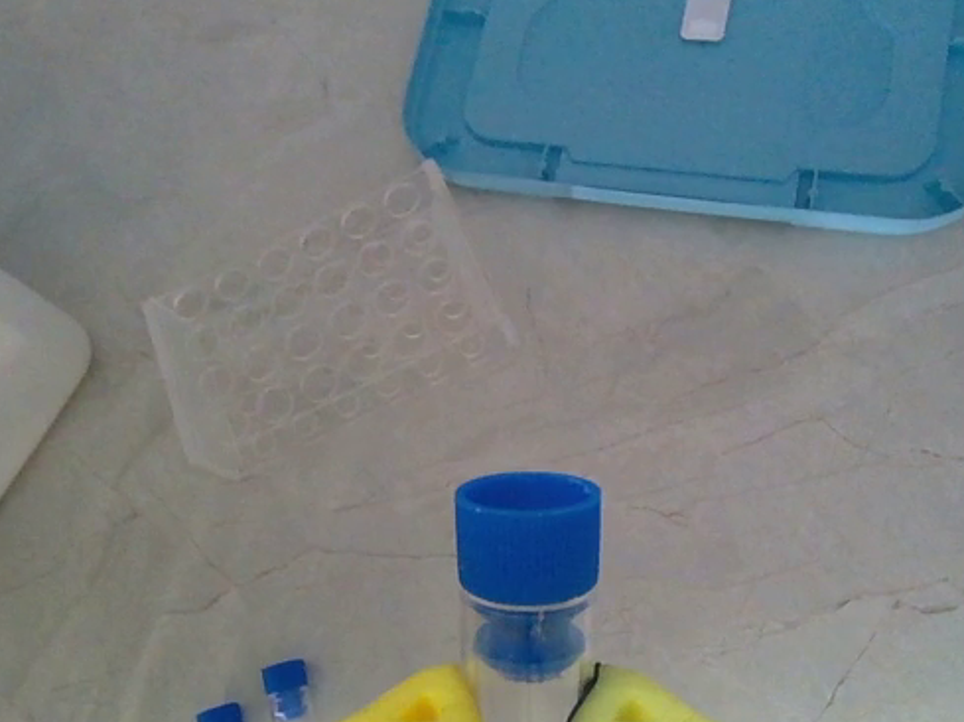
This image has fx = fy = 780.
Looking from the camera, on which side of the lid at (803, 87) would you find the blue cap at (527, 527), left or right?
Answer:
Left
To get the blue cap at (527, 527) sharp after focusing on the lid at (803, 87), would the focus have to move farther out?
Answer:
No
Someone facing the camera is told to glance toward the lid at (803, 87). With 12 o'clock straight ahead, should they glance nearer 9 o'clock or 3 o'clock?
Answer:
9 o'clock
